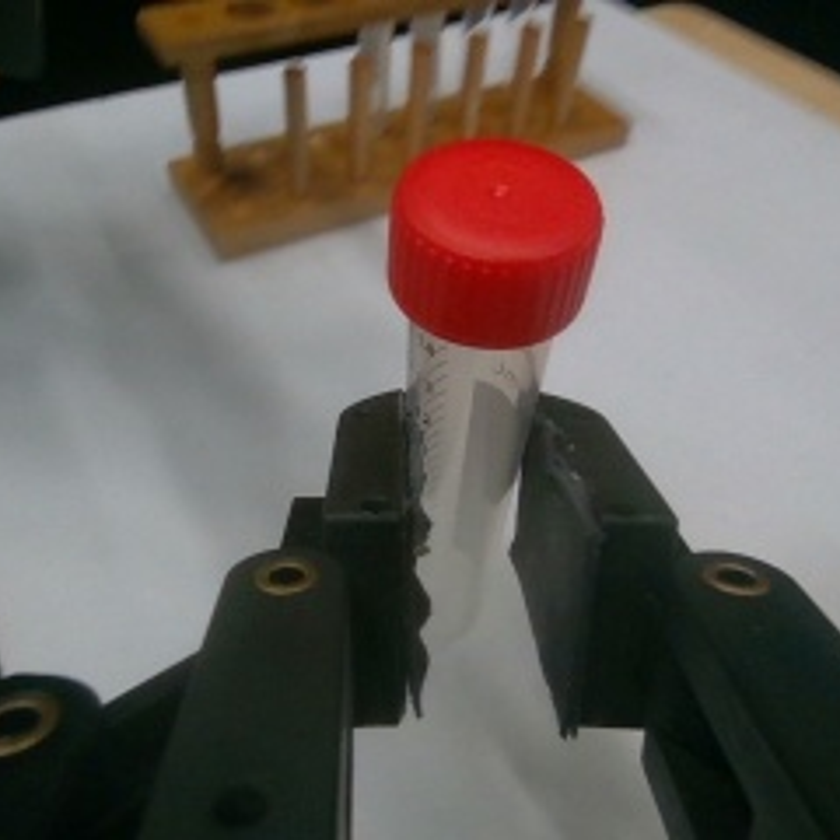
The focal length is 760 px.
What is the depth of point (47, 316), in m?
0.31
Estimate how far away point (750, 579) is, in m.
0.07
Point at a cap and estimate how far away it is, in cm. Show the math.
Position in the image: (498, 211)
Endpoints: (495, 141), (495, 348)
Size in the image = 348 − 141 = 207 px
Physical size ≈ 1.7 cm
Distance = focal length × physical size ÷ size in the image = 760 × 1.7 ÷ 207 = 6.2 cm
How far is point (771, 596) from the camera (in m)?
0.07
